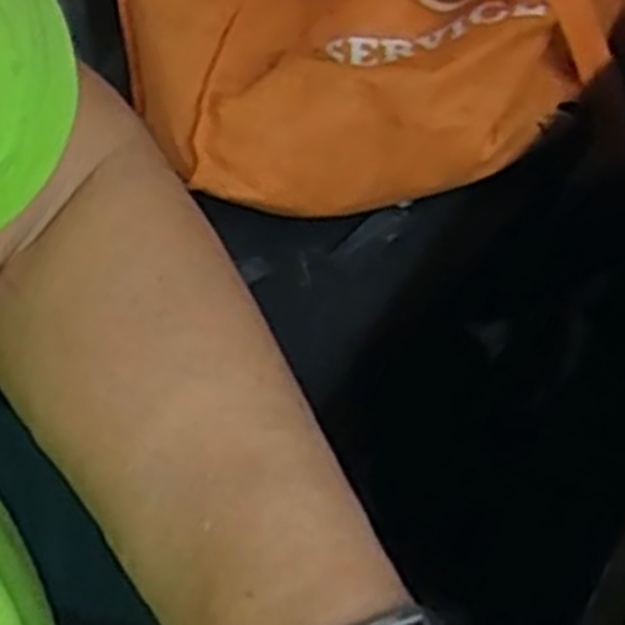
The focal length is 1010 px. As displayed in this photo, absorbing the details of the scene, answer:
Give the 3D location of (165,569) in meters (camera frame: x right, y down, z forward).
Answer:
(-0.039, 0.067, 0.265)

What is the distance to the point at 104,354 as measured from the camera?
275 millimetres

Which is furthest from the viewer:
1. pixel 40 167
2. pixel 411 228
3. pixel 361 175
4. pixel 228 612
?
pixel 411 228

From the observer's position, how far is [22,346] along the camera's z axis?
28.8cm

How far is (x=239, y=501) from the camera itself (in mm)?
258

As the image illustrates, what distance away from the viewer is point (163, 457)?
0.266 meters

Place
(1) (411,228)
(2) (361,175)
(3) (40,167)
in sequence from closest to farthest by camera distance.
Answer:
(3) (40,167) < (2) (361,175) < (1) (411,228)

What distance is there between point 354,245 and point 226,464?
1.022 ft

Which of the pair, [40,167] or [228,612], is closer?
[228,612]

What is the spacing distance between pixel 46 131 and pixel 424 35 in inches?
12.88

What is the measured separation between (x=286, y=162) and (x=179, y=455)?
293mm

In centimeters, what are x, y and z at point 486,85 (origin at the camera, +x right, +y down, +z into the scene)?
(9.0, -11.7, 52.3)

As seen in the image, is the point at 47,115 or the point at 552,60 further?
the point at 552,60

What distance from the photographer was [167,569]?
264 millimetres

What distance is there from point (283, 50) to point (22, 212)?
0.319 metres

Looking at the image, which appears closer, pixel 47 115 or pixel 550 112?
pixel 47 115

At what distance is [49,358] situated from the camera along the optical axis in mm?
283

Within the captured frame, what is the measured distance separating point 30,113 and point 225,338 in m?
0.082

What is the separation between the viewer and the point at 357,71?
52.8 centimetres

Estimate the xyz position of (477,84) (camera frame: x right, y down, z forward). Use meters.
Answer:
(0.085, -0.118, 0.522)

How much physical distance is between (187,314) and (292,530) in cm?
6.6

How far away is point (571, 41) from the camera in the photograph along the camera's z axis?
0.540 metres

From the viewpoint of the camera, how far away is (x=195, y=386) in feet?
0.895
